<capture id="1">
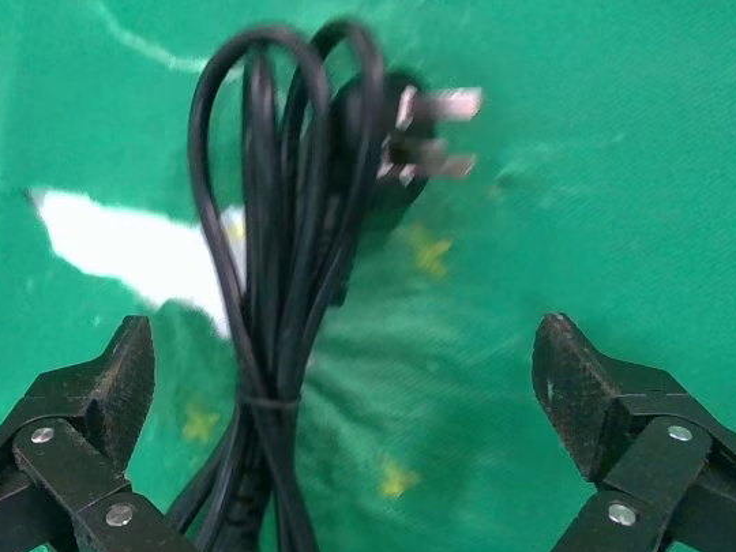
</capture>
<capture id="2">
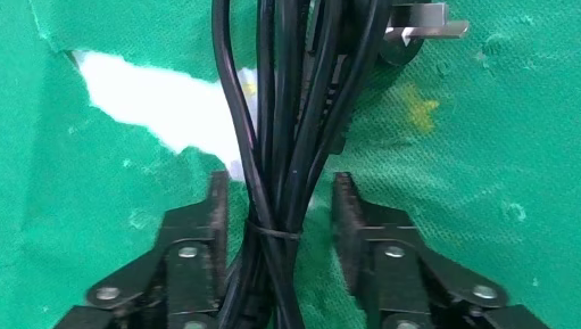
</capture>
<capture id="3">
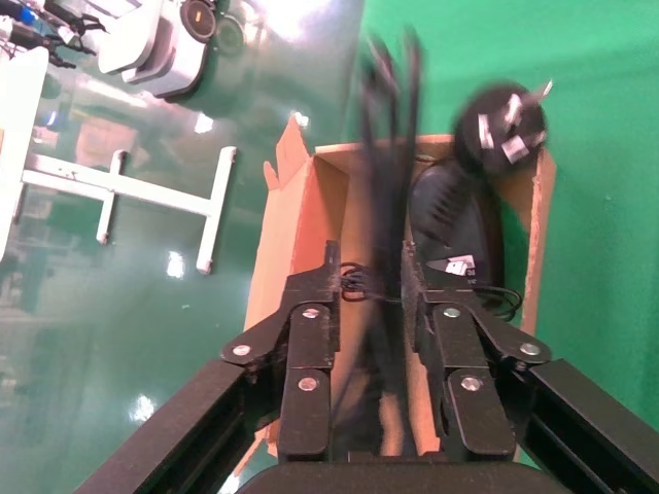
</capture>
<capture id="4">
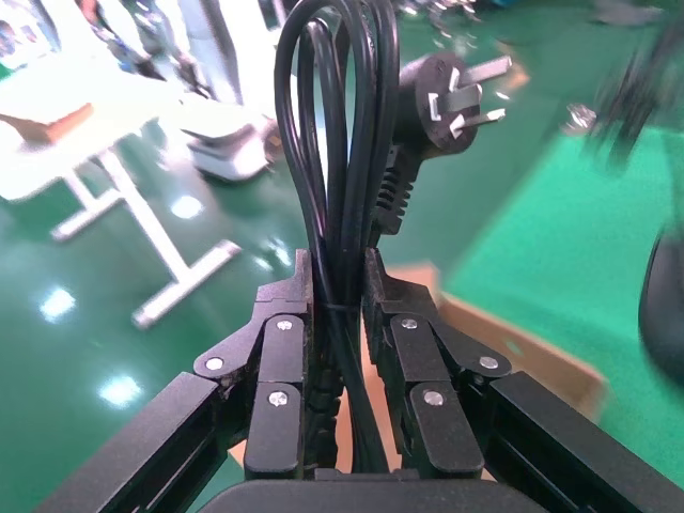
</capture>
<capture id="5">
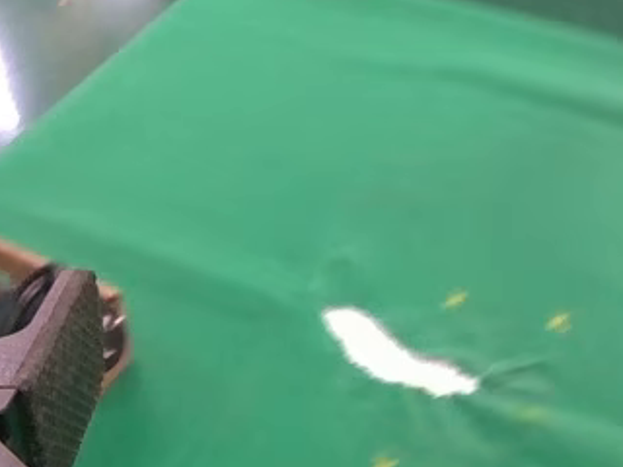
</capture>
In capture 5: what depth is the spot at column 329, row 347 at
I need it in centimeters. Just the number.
49.4

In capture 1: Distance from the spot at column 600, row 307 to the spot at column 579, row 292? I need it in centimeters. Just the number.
0.7

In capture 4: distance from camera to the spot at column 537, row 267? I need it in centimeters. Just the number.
57.5

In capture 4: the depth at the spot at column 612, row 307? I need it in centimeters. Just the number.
52.1

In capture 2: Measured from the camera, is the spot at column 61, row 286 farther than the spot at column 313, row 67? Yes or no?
Yes

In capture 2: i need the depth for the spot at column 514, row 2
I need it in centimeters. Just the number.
15.5

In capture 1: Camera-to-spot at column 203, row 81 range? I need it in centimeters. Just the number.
15.9

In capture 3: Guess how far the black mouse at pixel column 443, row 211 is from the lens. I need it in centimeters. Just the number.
28.9

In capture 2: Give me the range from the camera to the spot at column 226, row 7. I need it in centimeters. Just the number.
15.2

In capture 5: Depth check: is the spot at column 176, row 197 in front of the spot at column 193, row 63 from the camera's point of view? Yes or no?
Yes

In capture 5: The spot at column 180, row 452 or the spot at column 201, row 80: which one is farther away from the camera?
spot at column 201, row 80

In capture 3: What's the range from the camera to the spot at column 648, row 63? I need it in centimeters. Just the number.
26.6

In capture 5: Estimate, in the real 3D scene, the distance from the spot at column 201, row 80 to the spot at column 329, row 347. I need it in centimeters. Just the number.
27.9

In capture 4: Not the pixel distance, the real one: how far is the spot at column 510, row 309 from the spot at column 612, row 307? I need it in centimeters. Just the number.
10.4

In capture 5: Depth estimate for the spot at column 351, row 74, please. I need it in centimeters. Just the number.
68.6

